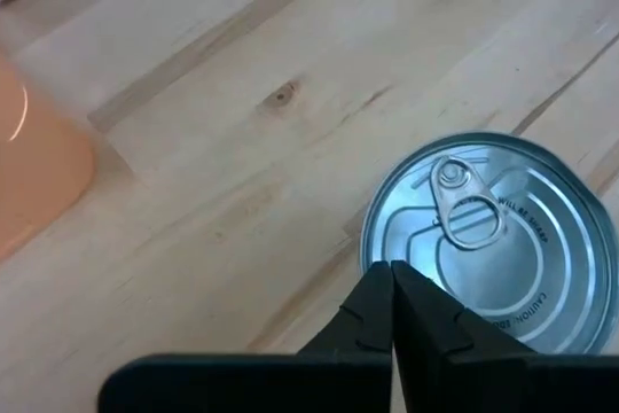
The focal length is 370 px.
Prompt: Quick check: width of the silver pull-tab lid (cm)?
Response: 2.3 cm

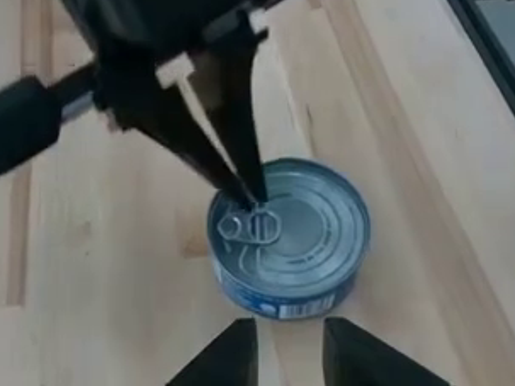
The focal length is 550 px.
Prompt: Quick check: width of the low round tin can (cm)?
Response: 8.3 cm

